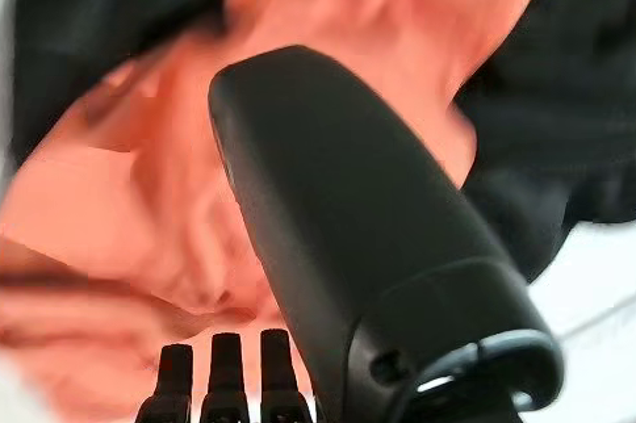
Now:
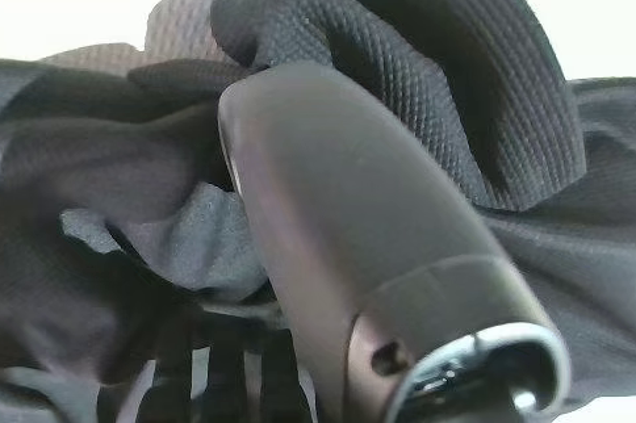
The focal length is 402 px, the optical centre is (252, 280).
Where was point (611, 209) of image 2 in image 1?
out of view
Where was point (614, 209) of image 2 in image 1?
out of view
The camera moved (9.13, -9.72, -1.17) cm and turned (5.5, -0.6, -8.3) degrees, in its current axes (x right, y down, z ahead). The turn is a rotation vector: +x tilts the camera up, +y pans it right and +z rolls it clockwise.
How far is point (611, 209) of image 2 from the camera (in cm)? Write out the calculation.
Same point in image 1: out of view, so can't triangulate
Depth: about 14.2 cm
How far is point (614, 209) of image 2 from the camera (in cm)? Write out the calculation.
Same point in image 1: out of view, so can't triangulate
Depth: about 14.2 cm
